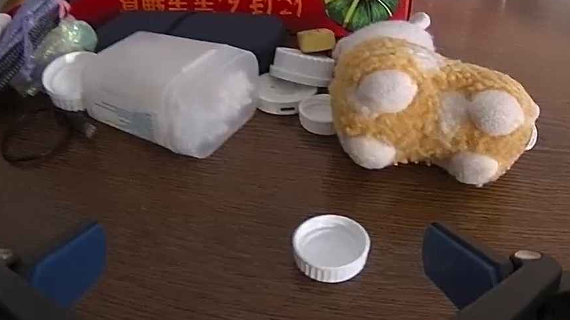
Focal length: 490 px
**Question:** Would recording the width of the white cap at x=330, y=244 in place of the width of the plastic container at x=176, y=93 overestimate or underestimate the true width of the plastic container at x=176, y=93?
**Answer:** Underestimate.

**Question:** Should I tell someone to clear more table space for the plastic container at x=176, y=93 than for the white cap at x=330, y=244?
**Answer:** Yes.

